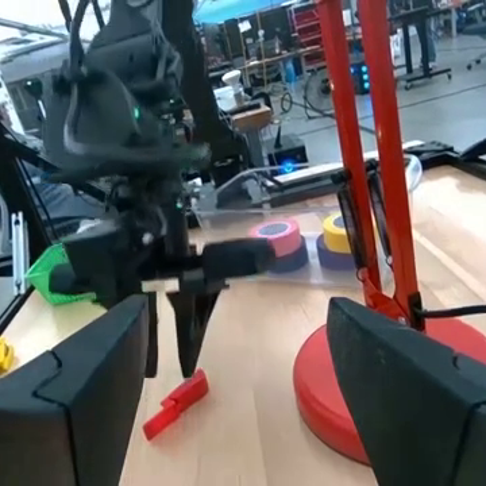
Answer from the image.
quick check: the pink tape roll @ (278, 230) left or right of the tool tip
Right.
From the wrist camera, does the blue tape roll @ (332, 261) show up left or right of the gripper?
Right.
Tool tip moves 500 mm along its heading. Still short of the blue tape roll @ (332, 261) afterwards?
No.
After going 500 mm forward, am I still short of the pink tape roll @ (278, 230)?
No.
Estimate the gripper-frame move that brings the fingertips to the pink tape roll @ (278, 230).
76 mm to the right, 104 mm down and 366 mm forward.
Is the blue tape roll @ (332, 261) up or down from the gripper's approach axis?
Down.
